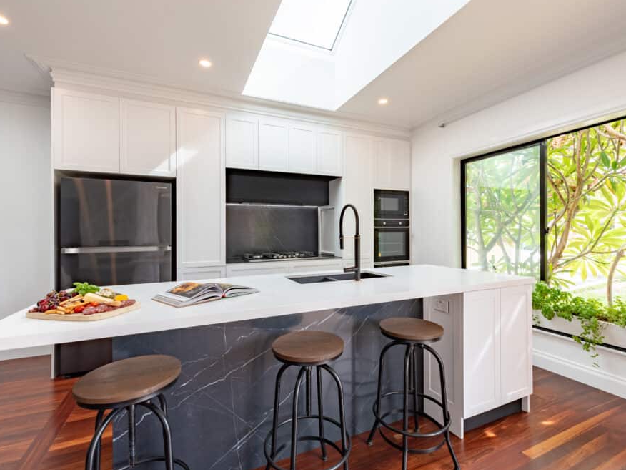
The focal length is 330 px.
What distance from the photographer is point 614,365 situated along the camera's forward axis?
2.43 m

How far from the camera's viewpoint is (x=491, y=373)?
200 cm

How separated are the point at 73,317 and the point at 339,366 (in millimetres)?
1313

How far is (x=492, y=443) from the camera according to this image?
6.10ft

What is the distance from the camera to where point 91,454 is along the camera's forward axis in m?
1.03

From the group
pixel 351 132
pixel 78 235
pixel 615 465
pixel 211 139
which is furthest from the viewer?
pixel 351 132

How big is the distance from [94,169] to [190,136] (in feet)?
2.98

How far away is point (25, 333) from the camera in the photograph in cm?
104

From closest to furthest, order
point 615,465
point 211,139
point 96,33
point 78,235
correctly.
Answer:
point 615,465 < point 96,33 < point 78,235 < point 211,139

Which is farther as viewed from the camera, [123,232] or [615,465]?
[123,232]

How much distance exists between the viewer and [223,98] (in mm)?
3482

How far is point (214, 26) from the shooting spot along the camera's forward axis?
92.2 inches

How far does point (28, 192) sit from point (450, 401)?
429cm

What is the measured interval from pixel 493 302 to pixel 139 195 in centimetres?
304

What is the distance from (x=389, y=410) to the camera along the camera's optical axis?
81.6 inches

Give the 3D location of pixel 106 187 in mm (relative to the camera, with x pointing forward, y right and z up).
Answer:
(2971, -1849, 423)

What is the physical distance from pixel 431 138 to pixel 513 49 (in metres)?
1.69

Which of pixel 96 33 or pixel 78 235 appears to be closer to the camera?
pixel 96 33

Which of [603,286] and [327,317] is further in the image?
[603,286]

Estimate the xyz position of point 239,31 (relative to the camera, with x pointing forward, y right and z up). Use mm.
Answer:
(2387, -536, 1482)

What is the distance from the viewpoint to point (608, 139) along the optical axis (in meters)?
2.91

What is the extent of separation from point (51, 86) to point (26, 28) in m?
1.01

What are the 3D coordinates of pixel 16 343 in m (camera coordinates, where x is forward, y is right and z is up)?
(1.02, -0.90, -0.33)
